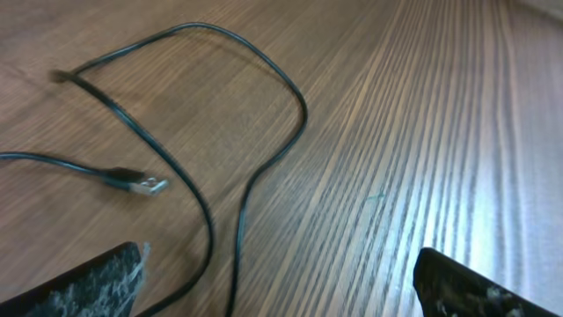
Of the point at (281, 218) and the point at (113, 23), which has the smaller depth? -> the point at (281, 218)
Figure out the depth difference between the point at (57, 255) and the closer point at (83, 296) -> 6.4 centimetres
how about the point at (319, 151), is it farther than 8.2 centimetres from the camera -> yes
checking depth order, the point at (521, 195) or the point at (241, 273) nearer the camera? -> the point at (241, 273)
